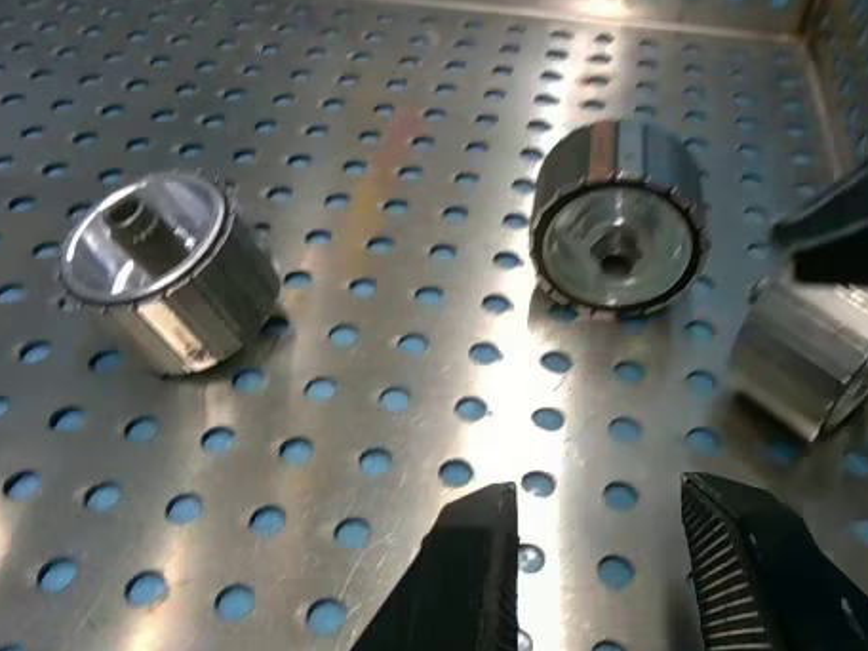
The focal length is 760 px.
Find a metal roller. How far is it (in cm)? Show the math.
Position in the image: (619, 242)
Endpoints: (533, 217), (703, 217)
Size in pixels = 703 − 533 = 170 px
True size ≈ 3.6 cm
Distance from the camera = focal length × true size ÷ size in pixels = 760 × 3.6 ÷ 170 = 16.1 cm
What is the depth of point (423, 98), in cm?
23.6
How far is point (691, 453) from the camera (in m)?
0.153
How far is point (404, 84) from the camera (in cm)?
24.3
